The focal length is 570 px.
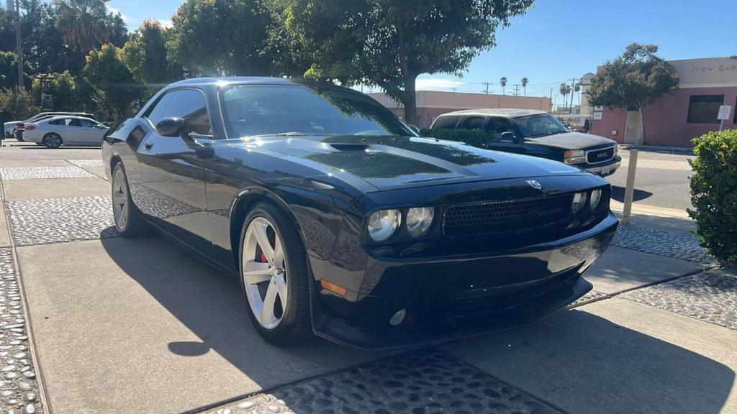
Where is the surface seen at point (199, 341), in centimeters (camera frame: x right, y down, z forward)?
(-93, 74, 312)

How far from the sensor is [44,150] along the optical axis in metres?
18.5

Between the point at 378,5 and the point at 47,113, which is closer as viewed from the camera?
the point at 378,5

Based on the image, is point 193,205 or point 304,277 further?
point 193,205

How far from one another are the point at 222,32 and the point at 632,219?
19.3m

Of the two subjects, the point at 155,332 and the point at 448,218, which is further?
the point at 155,332

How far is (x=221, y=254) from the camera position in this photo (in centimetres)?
354

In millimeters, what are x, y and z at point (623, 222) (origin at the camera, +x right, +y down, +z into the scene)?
(3049, 185, 6816)

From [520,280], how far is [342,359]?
38.5 inches

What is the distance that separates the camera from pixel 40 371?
8.94 ft

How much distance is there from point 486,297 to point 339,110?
2.05m

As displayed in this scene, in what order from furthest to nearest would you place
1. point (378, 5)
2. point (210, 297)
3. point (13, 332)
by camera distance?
point (378, 5)
point (210, 297)
point (13, 332)

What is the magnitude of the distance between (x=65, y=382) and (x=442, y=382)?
1.75 meters

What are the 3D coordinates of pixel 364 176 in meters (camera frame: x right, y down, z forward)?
(-0.02, -0.14, 2.62)

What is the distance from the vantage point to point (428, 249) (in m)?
2.46

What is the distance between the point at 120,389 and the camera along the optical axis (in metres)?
2.58

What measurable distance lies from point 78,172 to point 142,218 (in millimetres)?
6542

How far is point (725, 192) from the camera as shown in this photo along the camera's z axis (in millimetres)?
4605

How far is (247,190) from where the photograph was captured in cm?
310

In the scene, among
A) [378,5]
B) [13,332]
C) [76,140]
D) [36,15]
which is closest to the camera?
[13,332]

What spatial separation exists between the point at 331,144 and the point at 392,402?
5.10ft

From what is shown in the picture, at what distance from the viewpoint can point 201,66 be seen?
23.9m

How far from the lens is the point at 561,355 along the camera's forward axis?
3.03 m
